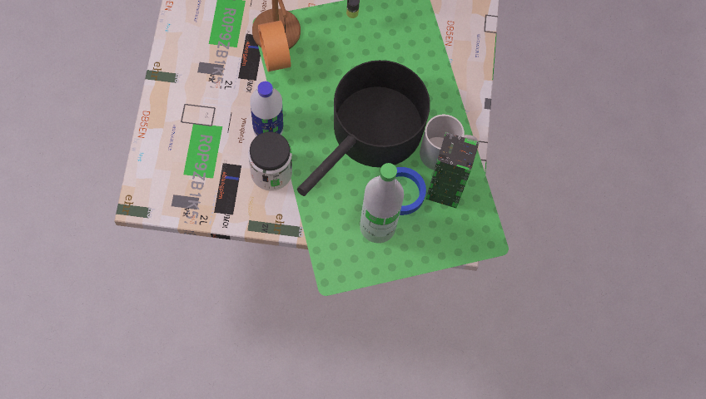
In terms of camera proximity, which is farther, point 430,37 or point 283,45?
point 430,37

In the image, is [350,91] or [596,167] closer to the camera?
[350,91]

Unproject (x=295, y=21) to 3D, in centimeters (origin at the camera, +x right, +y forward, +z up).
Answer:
(-12.9, 232.6, 39.9)

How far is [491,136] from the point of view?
9.766ft

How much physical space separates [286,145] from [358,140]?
14.6 cm

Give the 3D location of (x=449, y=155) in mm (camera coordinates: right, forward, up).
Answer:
(188, 2013, 86)

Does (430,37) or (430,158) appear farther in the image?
(430,37)

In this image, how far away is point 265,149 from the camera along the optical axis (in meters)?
2.10

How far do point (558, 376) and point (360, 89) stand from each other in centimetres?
99.0

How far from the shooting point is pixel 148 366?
2.70m

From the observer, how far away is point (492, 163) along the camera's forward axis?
2.95m

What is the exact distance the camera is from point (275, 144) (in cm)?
210.1

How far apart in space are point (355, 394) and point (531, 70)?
1091 mm

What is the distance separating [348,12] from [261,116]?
0.31 m

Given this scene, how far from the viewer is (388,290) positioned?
279.9 cm

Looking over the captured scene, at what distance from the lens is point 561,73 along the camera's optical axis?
3060 mm

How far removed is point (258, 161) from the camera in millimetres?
2086
